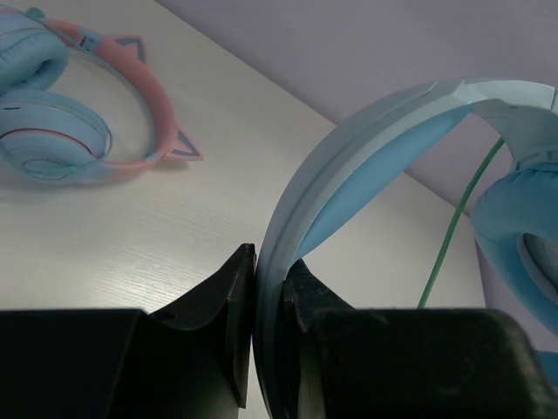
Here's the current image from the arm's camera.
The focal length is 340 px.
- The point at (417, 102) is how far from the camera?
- ~0.106 m.
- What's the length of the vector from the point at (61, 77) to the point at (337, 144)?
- ~0.362 m.
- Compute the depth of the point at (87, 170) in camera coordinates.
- ~0.297 m.
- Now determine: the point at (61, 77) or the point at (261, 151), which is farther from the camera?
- The point at (261, 151).
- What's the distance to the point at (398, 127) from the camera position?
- ~0.104 m.
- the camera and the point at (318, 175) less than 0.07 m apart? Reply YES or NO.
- NO.
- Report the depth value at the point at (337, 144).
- ~0.109 m.
